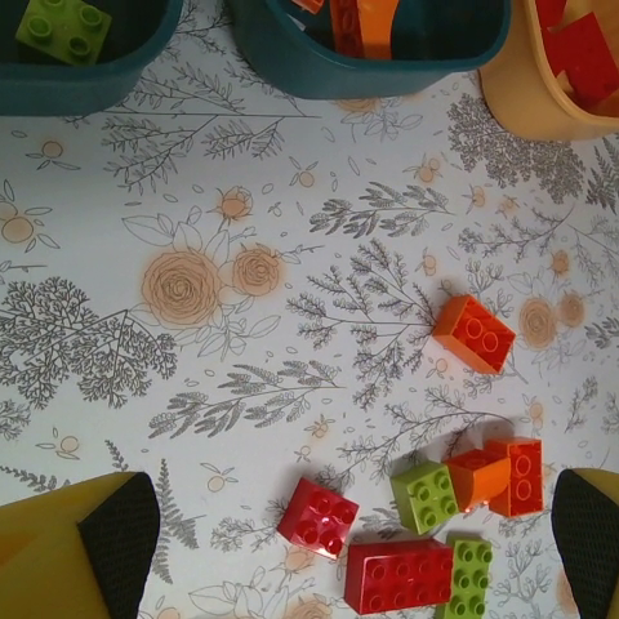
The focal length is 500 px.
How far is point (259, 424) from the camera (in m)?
0.275
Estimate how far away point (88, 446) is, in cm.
23.6
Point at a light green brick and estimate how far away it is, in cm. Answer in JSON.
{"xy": [63, 26], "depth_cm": 22.4}
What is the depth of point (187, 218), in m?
0.266
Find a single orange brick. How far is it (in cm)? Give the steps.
Pixel: (473, 333)
Edges: (441, 308), (505, 357)
Apparent span = √((505 − 441)² + (357 − 308)²) = 81 px
Actual span ≈ 5.3 cm
Depth = focal length × actual span / apparent span = 500 × 5.3 / 81 = 32.7 cm
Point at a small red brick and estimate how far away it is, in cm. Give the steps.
Pixel: (317, 516)
Edges: (288, 505), (348, 533)
Apparent span = √((348 − 288)² + (533 − 505)²) = 66 px
Actual span ≈ 3.6 cm
Depth = focal length × actual span / apparent span = 500 × 3.6 / 66 = 27.3 cm
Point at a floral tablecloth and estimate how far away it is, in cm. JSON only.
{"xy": [186, 194], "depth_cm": 26.6}
